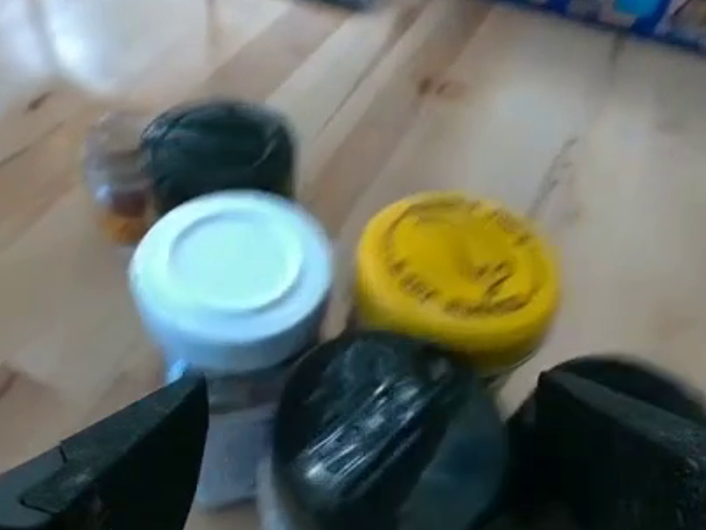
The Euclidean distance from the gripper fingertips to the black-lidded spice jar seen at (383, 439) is 0.008 m.
